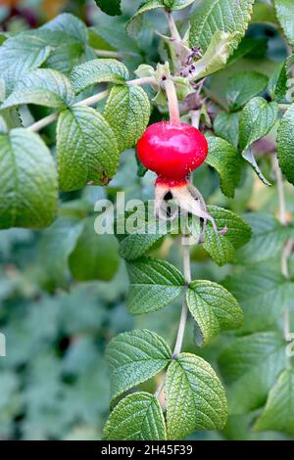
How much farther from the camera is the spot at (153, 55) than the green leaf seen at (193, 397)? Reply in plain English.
From the camera, the spot at (153, 55) is more distant than the green leaf seen at (193, 397) by 3.6 inches.
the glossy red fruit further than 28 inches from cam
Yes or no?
No.
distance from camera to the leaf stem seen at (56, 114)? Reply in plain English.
The z-distance from the camera to the leaf stem seen at (56, 114) is 13.7 inches.
